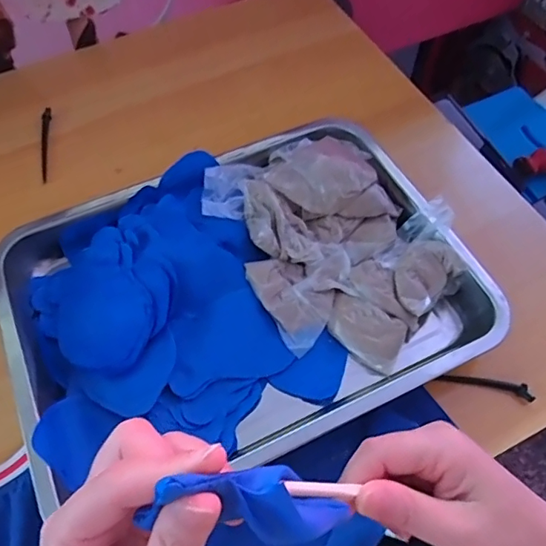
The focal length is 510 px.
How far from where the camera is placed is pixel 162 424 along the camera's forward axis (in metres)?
0.36

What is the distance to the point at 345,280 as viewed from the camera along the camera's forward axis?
416 millimetres

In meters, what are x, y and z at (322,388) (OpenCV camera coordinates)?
(0.038, 0.089, 0.390)

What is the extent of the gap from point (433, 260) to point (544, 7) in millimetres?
982

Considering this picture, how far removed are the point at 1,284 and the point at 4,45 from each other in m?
0.37

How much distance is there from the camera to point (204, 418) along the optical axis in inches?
14.51

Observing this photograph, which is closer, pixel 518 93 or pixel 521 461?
pixel 518 93

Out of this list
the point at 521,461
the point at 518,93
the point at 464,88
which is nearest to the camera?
the point at 518,93

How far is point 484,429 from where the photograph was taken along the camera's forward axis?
0.40 metres

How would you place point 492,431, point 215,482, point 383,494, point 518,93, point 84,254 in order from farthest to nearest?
1. point 518,93
2. point 84,254
3. point 492,431
4. point 383,494
5. point 215,482

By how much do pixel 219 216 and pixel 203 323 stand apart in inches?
4.14

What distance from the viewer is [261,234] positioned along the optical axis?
1.359ft

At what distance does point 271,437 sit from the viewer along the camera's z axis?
14.75 inches

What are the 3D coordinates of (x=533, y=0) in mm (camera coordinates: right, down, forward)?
(570, -596, 1105)

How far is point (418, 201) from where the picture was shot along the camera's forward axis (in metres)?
0.44

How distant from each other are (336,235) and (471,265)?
0.366 ft

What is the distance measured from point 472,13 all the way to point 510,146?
78.9 cm

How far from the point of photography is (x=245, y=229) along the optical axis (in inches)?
17.63

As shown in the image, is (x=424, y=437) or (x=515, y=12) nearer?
(x=424, y=437)

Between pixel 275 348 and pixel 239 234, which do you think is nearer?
pixel 275 348

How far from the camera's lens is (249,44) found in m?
0.69

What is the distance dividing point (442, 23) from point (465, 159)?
1.05 meters

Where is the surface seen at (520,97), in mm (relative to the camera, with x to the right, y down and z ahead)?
(352, -250, 720)
